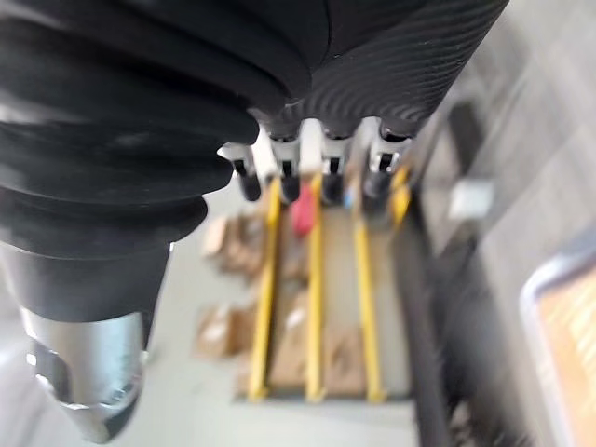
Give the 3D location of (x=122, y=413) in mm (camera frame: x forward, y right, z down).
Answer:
(211, -129, 135)

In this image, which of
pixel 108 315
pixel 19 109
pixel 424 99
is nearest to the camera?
pixel 19 109

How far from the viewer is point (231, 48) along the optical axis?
57 millimetres

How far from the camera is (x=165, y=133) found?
10.9 centimetres

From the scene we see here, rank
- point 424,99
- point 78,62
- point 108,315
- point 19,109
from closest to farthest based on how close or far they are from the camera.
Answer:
point 78,62 → point 19,109 → point 424,99 → point 108,315

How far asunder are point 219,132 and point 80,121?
4.5 centimetres

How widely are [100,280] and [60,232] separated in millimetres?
36

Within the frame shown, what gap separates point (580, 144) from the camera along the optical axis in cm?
82.5

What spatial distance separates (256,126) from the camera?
0.092m

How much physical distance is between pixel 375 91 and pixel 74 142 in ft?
0.473

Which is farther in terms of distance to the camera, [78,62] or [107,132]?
[107,132]

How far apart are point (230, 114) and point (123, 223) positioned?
0.276ft

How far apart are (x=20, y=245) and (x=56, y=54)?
12.8cm

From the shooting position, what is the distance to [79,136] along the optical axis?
0.318 feet

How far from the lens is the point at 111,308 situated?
0.164m

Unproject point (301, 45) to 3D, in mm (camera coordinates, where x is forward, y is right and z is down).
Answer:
(68, 2, -46)

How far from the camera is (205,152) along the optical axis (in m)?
0.133

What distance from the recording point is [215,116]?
0.267ft

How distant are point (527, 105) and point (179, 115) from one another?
135.7 cm

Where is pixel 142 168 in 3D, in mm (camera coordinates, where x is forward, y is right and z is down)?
(116, -62, -28)

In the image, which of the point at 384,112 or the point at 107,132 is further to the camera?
the point at 384,112

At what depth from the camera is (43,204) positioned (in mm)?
127
